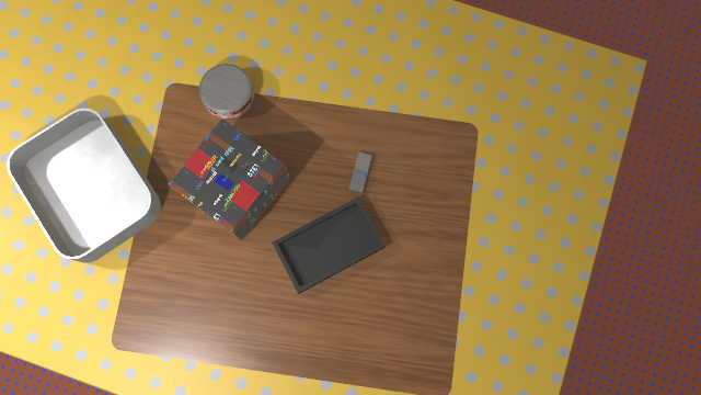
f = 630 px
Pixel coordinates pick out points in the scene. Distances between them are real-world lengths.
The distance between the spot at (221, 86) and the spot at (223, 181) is 18.2 centimetres.
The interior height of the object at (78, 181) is 4.7 centimetres.
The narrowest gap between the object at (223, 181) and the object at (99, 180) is 3.8 centimetres.
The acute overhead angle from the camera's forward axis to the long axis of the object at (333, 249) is 61 degrees.
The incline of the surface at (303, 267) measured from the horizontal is 0 degrees.
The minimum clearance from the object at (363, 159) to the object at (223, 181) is 9.7 centimetres.
